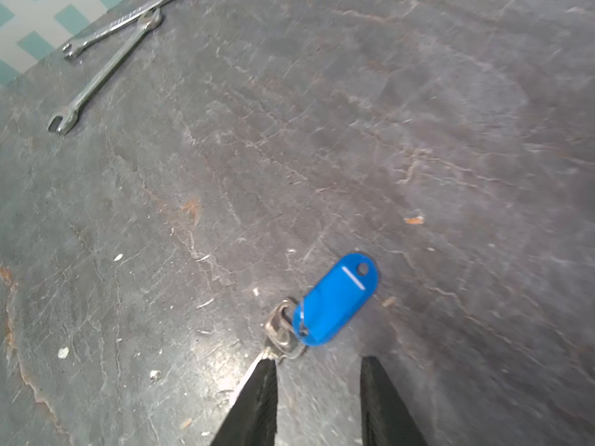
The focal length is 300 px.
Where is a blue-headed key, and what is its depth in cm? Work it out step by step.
Location: (345, 287)
Opposite edges: (299, 338), (372, 259)
Span in the image = √((372 − 299)² + (338 − 259)²) = 108 px
Real span ≈ 4.9 cm
Depth = focal length × real span / span in the image = 300 × 4.9 / 108 = 13.6 cm
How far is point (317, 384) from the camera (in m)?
0.137
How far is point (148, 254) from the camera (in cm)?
19.6
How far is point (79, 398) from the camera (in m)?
0.171
